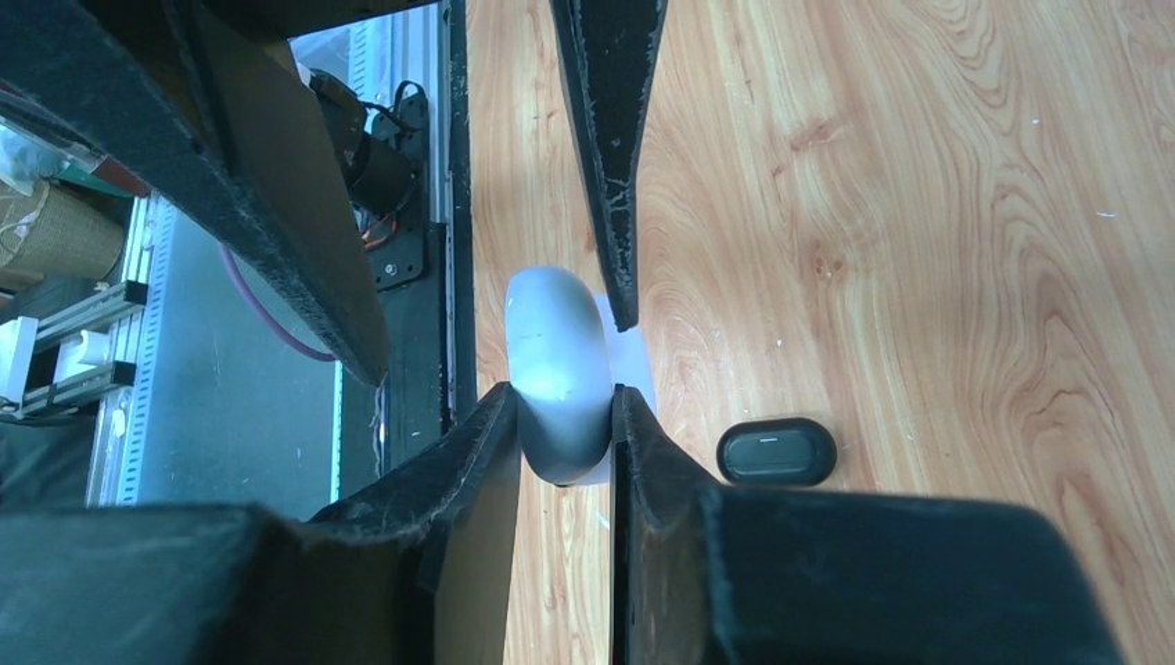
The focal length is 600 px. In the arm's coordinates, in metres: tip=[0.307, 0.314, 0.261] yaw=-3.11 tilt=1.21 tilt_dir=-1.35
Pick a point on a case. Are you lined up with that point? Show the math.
Case: at (776, 452)
Spot straight below the gripper: (746, 458)
Error right in the image ≈ 0.017 m
Error up in the image ≈ 0.002 m
Image right, in the arm's axes = (cos(yaw), sin(yaw)) = (cos(-3.11), sin(-3.11)) = (-1.000, -0.032)
Image up, in the arm's axes = (-sin(yaw), cos(yaw)) = (0.032, -1.000)
Move = error right × image right + error up × image up = 0.017 × (-1.000, -0.032) + 0.002 × (0.032, -1.000) = (-0.017, -0.003) m
Goal = tip + move = (0.307, 0.314) + (-0.017, -0.003) = (0.290, 0.311) m
Distance to move = √((-0.017)² + (-0.003)²) = 0.017 m
Lined up (within 0.02 m)? 0.017 < 0.02, so yes
